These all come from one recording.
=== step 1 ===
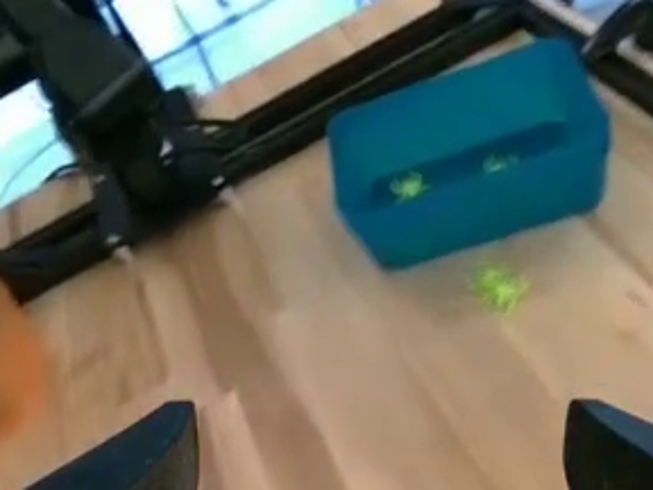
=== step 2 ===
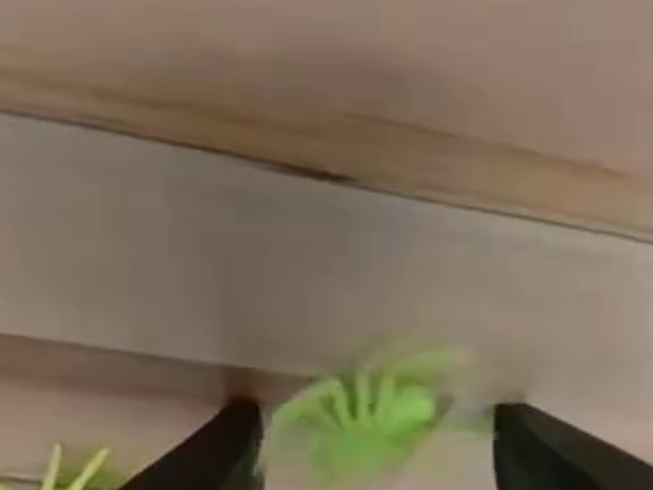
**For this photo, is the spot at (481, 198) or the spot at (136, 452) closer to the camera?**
The closer one is the spot at (481, 198).

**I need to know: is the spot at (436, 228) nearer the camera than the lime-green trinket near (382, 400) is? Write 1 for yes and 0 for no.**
1

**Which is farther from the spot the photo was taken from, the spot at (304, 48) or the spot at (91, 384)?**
The spot at (91, 384) is further.

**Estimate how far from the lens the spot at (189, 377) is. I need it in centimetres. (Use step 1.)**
Approximately 53.6 cm.

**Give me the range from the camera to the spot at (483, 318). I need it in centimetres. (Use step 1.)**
Close to 48.0 cm.

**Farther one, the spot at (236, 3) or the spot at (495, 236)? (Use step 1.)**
The farther one is the spot at (236, 3).

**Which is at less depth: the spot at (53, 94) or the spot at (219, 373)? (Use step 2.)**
The spot at (53, 94) is in front.

